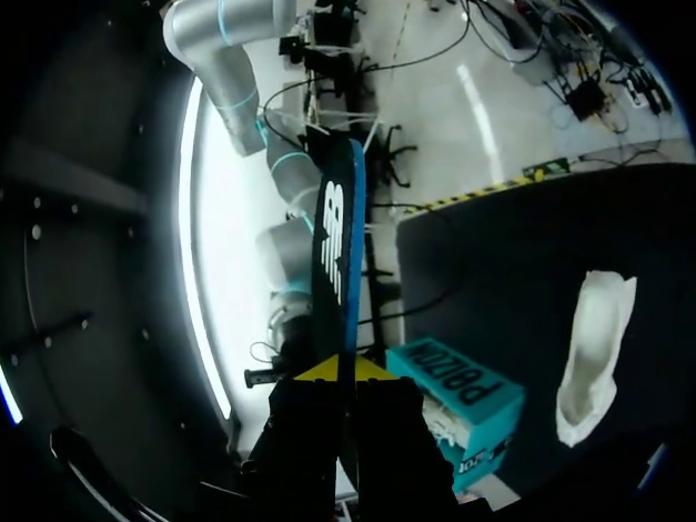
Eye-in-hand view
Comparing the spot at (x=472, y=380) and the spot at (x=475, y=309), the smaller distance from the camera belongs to the spot at (x=472, y=380).
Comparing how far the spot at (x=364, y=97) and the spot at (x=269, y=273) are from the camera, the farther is the spot at (x=364, y=97).
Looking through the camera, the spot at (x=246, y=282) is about 9.4ft away.
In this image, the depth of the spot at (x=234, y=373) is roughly 9.5ft.
